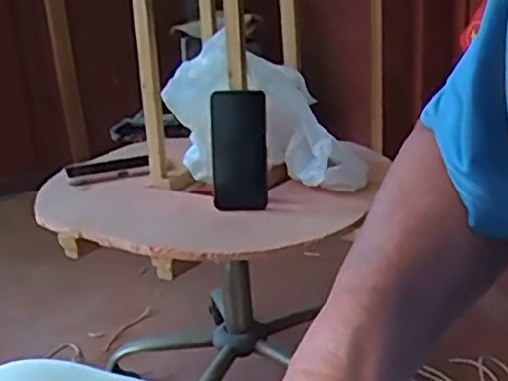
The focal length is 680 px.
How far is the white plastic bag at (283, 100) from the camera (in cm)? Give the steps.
Edges: (183, 163), (366, 163)
Real size: about 27.4 cm
Size in pixels = 366 - 183 = 183 px
Distance from the camera = focal length * real size / size in pixels = 680 * 27.4 / 183 = 101.8 cm
